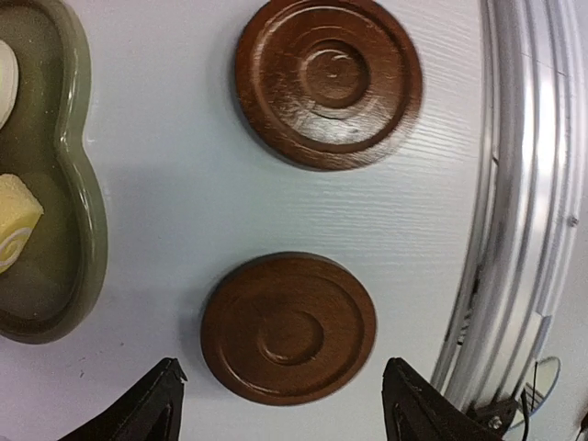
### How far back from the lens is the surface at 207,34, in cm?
Approximately 15.8 centimetres

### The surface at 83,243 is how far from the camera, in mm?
Approximately 158 millimetres

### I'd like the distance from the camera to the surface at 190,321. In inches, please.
Approximately 7.3 inches

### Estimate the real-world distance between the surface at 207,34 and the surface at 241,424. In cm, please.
Approximately 27.2 centimetres

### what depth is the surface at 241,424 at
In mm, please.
Approximately 205 millimetres

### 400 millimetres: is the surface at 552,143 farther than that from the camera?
No

